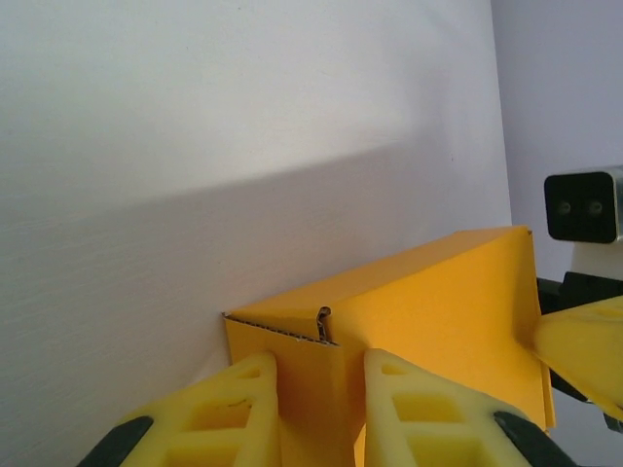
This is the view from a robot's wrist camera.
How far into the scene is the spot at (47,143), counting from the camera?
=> Looks like 0.075 metres.
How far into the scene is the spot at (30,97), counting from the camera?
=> Looks like 0.073 metres.
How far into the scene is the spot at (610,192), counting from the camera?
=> Looks like 0.123 metres.
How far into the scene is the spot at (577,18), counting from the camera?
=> Looks like 0.583 metres.
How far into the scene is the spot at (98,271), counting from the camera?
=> Looks like 0.082 metres.
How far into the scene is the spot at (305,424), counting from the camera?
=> Looks like 0.090 metres.
